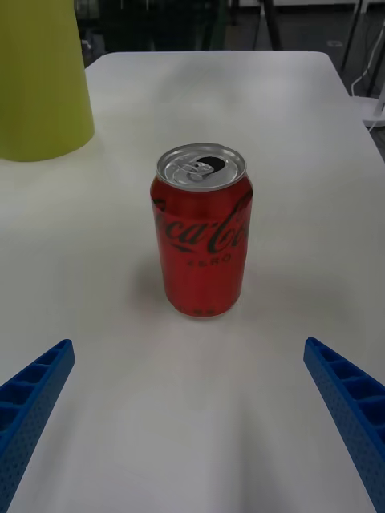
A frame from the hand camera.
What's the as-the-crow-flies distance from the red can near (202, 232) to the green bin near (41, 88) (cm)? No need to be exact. 35 centimetres
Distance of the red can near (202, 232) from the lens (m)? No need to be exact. 0.19 metres
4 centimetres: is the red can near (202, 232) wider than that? yes
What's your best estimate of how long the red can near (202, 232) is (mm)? 127 millimetres
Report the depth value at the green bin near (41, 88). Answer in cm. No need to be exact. 40 centimetres
